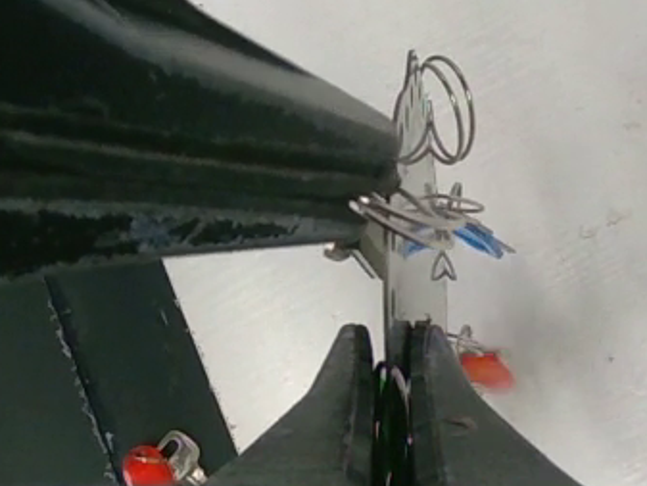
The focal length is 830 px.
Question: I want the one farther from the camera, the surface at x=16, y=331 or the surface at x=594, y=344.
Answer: Probably the surface at x=16, y=331.

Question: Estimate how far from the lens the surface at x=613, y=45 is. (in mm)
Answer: Maybe 364 millimeters.

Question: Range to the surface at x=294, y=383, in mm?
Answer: Looks like 387 millimeters.

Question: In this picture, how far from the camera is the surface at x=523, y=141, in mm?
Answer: The camera is 370 millimeters from the surface at x=523, y=141.

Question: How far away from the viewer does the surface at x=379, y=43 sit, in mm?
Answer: Depth: 397 millimeters.

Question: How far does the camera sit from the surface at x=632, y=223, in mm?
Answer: Roughly 352 millimeters.

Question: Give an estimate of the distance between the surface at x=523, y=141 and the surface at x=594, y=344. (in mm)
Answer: About 96 millimeters, straight-line.

